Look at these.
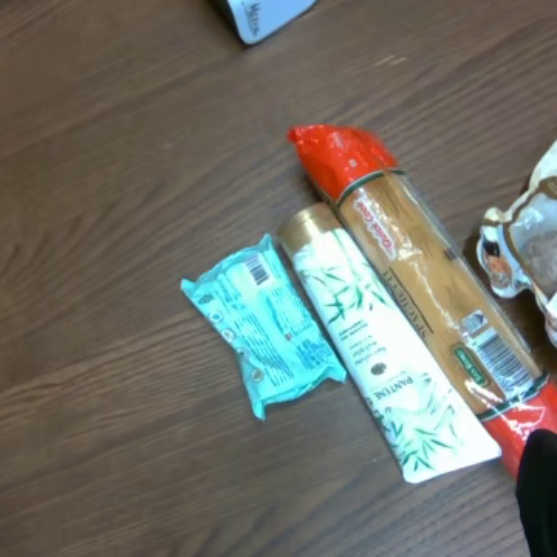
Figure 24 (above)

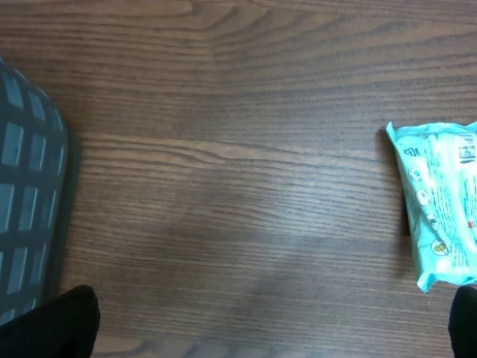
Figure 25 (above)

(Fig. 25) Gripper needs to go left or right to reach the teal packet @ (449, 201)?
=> right
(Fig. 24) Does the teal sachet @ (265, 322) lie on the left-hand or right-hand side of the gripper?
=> right
